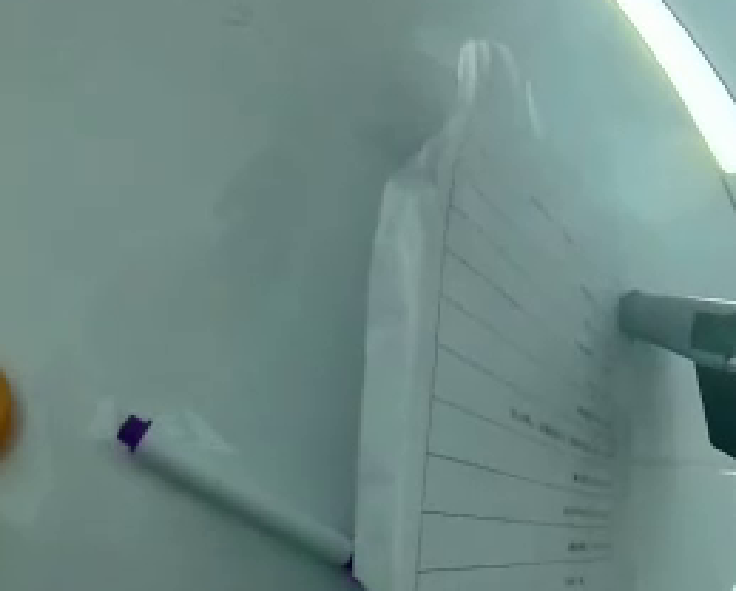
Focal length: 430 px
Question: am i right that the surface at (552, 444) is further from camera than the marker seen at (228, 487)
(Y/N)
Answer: Y

